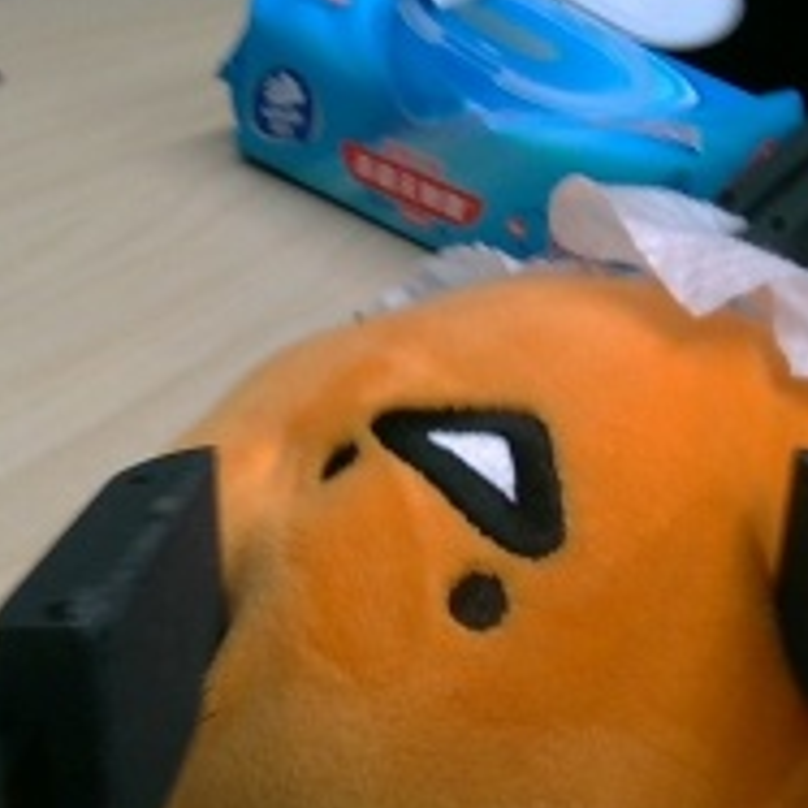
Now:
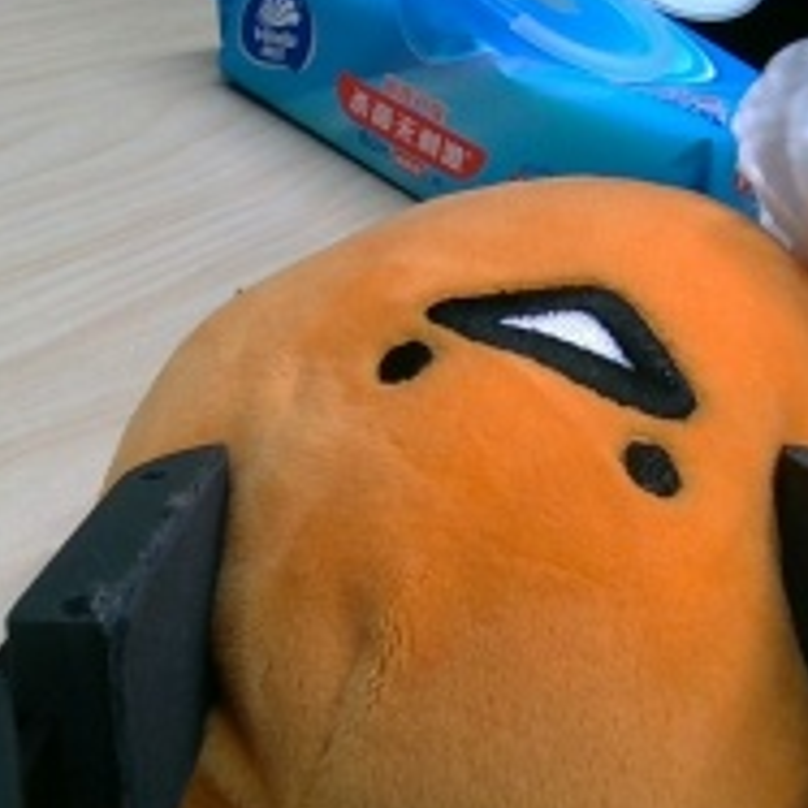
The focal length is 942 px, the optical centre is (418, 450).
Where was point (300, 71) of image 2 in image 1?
[308, 142]
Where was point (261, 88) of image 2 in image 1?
[275, 160]
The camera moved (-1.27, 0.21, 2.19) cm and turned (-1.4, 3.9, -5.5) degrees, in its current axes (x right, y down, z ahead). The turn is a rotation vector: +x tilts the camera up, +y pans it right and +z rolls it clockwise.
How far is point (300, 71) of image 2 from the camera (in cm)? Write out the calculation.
Same point in image 1: (308, 142)
Lens distortion: small
With the camera's turn undone = (308, 142) rotated by (1.4, -3.9, 5.5) degrees = (273, 101)
Shift in y = 101 − 71 = 30 px
Pixels from centre = 101 − 450 = -349 px
Depth = (focal length × move down − pixels from centre × move ahead) / shift = (942 × 0.21 − (-349) × 2.19) / 30 = (197.82 − (-764.31)) / 30 = 962.13 / 30 = 32.1 cm
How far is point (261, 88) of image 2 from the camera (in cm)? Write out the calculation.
Same point in image 1: (275, 160)
Lens distortion: small
With the camera's turn undone = (275, 160) rotated by (1.4, -3.9, 5.5) degrees = (238, 115)
Shift in y = 115 − 88 = 27 px
Pixels from centre = 115 − 450 = -335 px
Depth = (focal length × move down − pixels from centre × move ahead) / shift = (942 × 0.21 − (-335) × 2.19) / 27 = (197.82 − (-733.65)) / 27 = 931.47 / 27 = 34.5 cm
